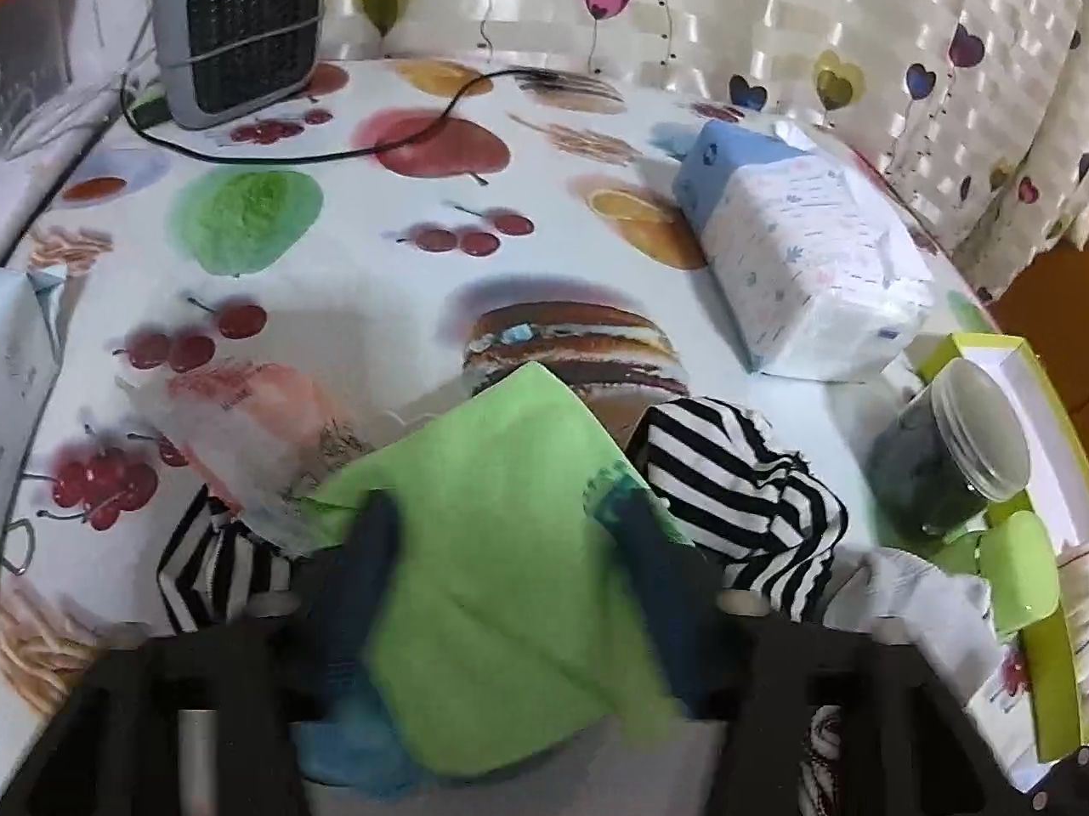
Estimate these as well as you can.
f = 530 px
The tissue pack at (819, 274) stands 8 centimeters high.
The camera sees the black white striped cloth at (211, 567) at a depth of 12 centimeters.
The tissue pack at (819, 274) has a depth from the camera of 18 centimeters.
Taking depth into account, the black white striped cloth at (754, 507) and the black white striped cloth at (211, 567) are 15 centimeters apart.
